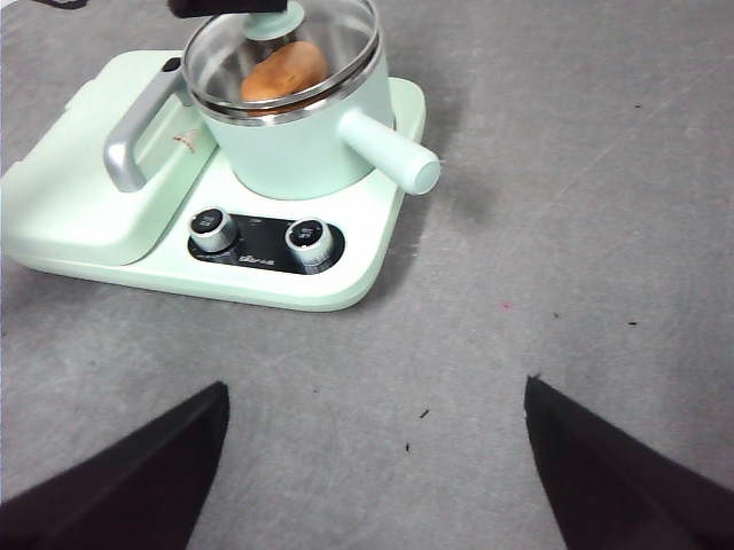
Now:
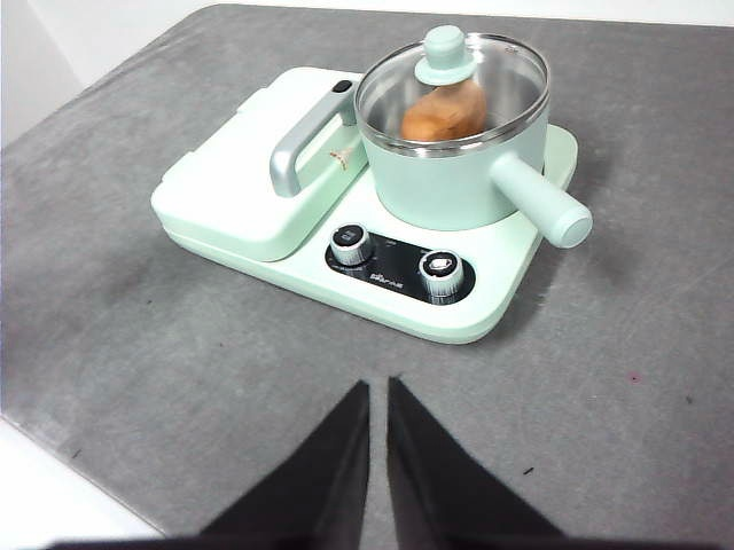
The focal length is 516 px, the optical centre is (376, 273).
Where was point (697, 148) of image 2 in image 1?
[534, 82]
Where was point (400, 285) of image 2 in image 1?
[272, 262]
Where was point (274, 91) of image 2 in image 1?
[102, 80]
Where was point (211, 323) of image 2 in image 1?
[79, 343]
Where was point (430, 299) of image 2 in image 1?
[304, 270]
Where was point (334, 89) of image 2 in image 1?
[164, 69]
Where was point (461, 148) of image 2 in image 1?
[305, 109]
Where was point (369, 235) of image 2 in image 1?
[230, 217]
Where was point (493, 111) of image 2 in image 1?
[332, 70]
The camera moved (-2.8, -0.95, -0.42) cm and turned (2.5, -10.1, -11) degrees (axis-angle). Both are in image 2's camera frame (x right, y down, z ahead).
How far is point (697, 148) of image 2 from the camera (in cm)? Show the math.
In image 1: (534, 82)
Lens distortion: small
With the camera's turn undone = (534, 82) rotated by (-2.5, 10.1, 11) degrees = (672, 138)
Shift in x = 672 - 697 = -25 px
Pixels from centre = 672 - 376 = 296 px
Depth = (focal length * move right - pixels from centre * move ahead) / shift = (516 * (-2.8) - 296 * (-0.42)) / (-25) = (-1444.8 - (-124.32)) / (-25) = -1320.48 / (-25) = 52.8 cm
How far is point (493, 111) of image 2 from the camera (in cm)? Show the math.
In image 1: (332, 70)
Lens distortion: small
With the camera's turn undone = (332, 70) rotated by (-2.5, 10.1, 11) degrees = (460, 98)
Shift in x = 460 - 493 = -33 px
Pixels from centre = 460 - 376 = 84 px
Depth = (focal length * move right - pixels from centre * move ahead) / shift = (516 * (-2.8) - 84 * (-0.42)) / (-33) = (-1444.8 - (-35.28)) / (-33) = -1409.52 / (-33) = 42.7 cm
